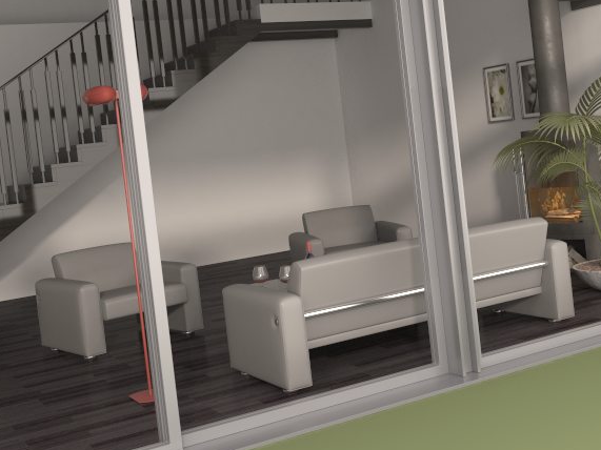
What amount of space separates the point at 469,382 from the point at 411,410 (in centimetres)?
46

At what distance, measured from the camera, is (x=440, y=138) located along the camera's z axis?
4938 millimetres

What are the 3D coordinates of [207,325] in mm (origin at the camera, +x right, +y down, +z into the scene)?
(-724, 788, 7537)

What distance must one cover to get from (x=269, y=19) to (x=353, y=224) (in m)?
3.33

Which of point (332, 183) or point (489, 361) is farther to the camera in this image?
point (332, 183)

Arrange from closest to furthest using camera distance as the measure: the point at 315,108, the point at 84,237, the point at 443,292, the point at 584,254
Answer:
the point at 443,292 → the point at 584,254 → the point at 84,237 → the point at 315,108

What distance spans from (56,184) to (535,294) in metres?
5.49

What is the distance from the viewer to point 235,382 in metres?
5.61

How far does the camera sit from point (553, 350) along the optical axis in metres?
5.28

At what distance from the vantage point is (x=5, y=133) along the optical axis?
10.5 meters

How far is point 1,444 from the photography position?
498cm

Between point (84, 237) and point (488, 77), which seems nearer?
point (488, 77)

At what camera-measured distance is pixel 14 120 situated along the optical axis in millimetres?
10519

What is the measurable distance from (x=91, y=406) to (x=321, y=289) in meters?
1.48

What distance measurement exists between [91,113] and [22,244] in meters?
1.78

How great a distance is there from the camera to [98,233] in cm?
1097

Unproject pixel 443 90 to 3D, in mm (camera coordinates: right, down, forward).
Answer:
(767, -719, 4928)

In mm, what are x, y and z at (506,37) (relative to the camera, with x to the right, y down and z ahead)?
(2073, -1888, 9159)

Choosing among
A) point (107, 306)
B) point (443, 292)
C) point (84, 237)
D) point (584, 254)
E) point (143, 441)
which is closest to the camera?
point (143, 441)

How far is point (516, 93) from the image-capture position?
30.0ft

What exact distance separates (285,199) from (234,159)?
0.87 metres

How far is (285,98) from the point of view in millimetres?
11974

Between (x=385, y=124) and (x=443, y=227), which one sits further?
(x=385, y=124)
